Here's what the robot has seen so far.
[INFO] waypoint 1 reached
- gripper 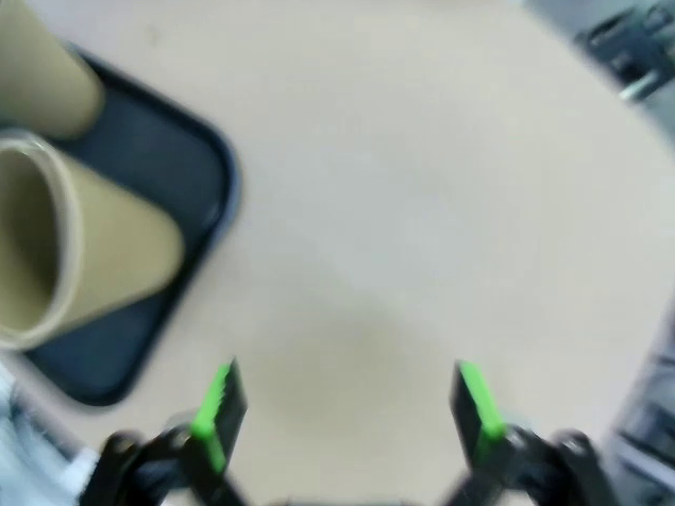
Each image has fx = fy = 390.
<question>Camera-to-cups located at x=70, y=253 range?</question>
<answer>Approx. 117 millimeters</answer>
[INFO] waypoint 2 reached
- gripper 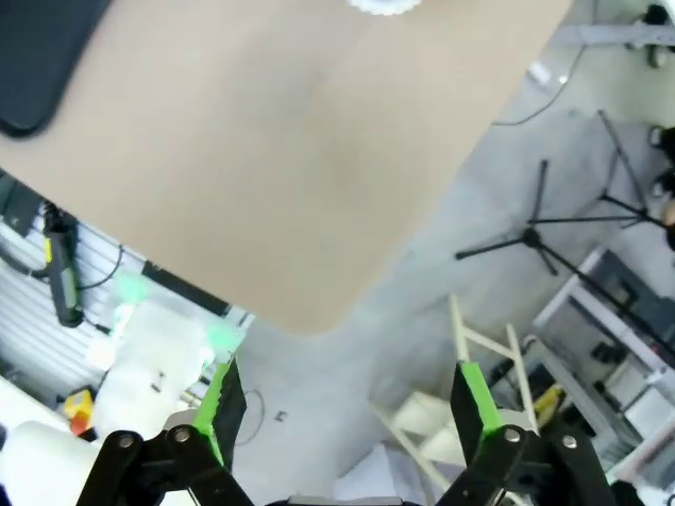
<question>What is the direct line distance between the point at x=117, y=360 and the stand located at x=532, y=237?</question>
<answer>Approx. 1415 millimeters</answer>
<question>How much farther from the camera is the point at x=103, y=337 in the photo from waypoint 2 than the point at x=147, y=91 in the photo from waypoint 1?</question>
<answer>326 millimeters</answer>
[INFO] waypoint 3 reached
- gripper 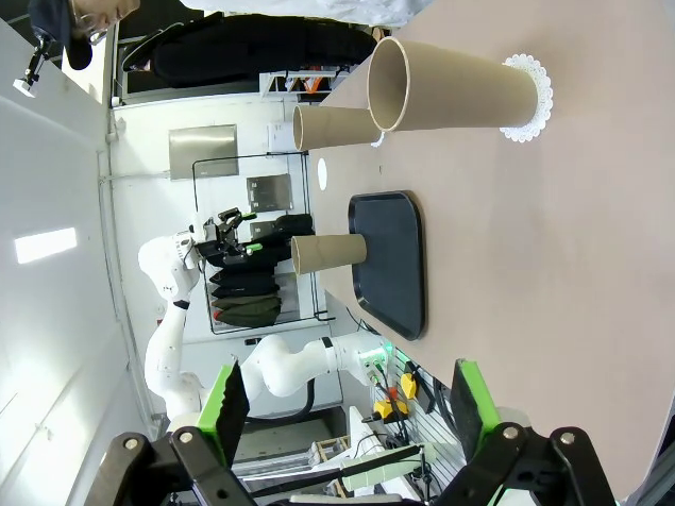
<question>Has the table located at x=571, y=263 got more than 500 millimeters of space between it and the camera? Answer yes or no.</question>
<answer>No</answer>
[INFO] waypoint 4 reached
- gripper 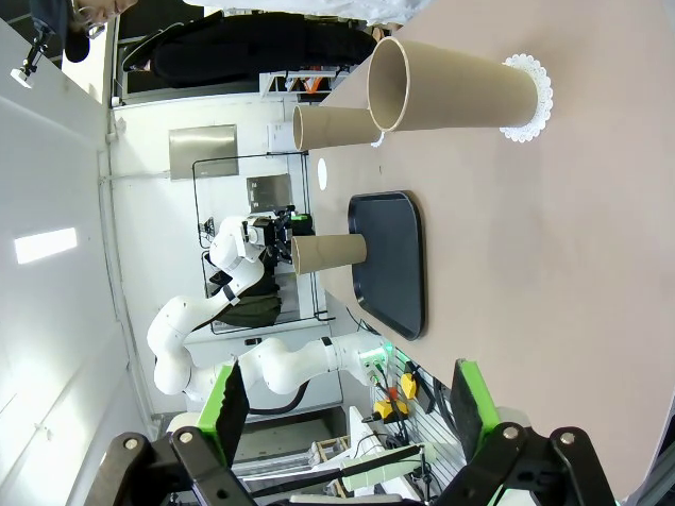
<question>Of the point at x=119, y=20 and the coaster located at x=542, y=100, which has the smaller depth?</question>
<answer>The coaster located at x=542, y=100</answer>
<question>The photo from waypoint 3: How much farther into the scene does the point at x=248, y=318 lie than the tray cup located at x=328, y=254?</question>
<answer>Approx. 3405 millimeters</answer>
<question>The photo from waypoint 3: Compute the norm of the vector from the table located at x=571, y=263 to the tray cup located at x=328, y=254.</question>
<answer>Approx. 554 millimeters</answer>
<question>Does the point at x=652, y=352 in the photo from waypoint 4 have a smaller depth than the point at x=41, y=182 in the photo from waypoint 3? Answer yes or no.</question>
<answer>Yes</answer>
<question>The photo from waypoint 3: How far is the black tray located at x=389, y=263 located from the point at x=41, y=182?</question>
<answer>Approx. 2881 millimeters</answer>
